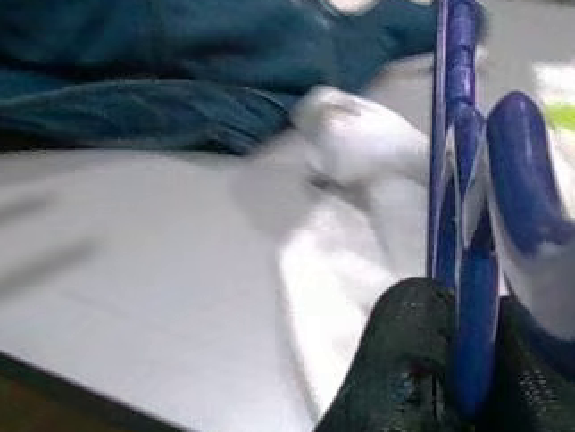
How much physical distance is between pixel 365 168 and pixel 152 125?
16.4cm

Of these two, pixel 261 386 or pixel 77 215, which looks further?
pixel 77 215

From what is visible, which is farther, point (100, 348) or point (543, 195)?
point (100, 348)

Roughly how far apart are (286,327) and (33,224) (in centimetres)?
16.7

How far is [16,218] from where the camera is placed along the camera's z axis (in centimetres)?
40.4

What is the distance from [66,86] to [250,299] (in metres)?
0.241

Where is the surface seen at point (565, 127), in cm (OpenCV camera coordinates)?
(17.2, -5.5, 42.9)

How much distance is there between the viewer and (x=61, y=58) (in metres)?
0.486

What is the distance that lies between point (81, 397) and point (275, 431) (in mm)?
85

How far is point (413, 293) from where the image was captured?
0.081 metres

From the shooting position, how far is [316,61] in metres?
0.502

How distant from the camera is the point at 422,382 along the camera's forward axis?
6.6 cm

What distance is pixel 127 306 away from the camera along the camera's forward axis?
12.98 inches

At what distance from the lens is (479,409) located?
69 millimetres

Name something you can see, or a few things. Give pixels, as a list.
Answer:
- hanger (458, 99)

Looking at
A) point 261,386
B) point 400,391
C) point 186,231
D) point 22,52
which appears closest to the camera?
point 400,391

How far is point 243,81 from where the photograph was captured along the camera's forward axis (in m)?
0.501

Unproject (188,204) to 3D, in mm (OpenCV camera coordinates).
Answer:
(-52, -6, 405)
